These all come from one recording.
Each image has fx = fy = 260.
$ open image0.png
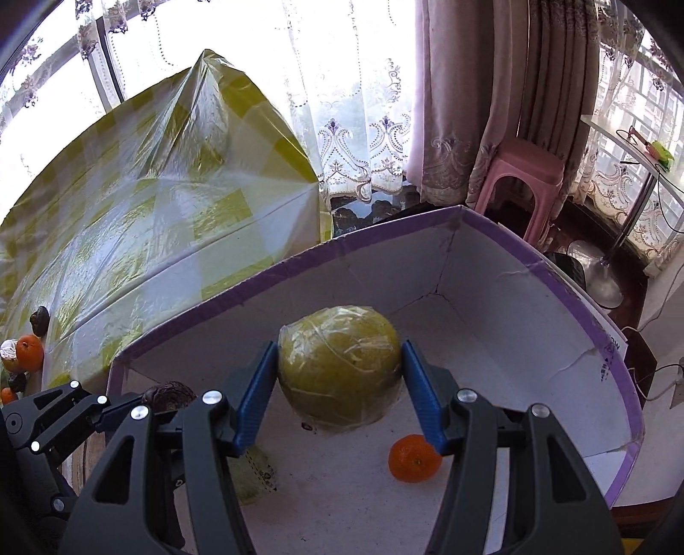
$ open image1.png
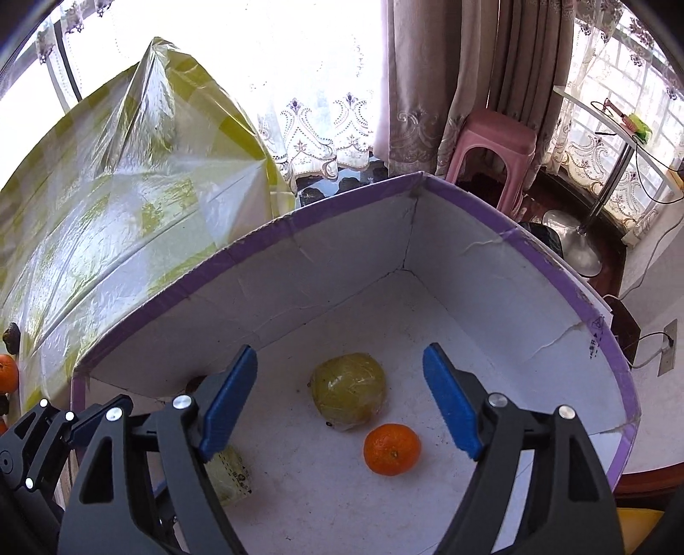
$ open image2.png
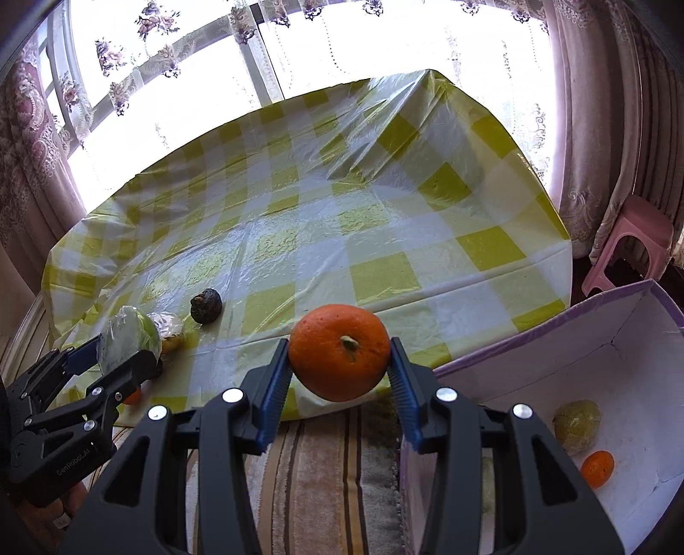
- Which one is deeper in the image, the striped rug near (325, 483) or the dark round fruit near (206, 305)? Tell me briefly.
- The dark round fruit, by depth.
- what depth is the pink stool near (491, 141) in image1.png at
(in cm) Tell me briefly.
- 69.6 centimeters from the camera.
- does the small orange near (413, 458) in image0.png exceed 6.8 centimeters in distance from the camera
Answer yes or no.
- Yes
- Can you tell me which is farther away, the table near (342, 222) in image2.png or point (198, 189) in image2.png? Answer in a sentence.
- Point (198, 189) in image2.png is deeper.
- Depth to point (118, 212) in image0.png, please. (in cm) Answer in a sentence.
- Point (118, 212) in image0.png sits about 27.8 centimeters away.
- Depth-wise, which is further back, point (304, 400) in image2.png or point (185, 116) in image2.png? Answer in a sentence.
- Point (185, 116) in image2.png, it's more distant.
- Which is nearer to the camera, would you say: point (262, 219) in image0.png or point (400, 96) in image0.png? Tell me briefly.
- point (262, 219) in image0.png
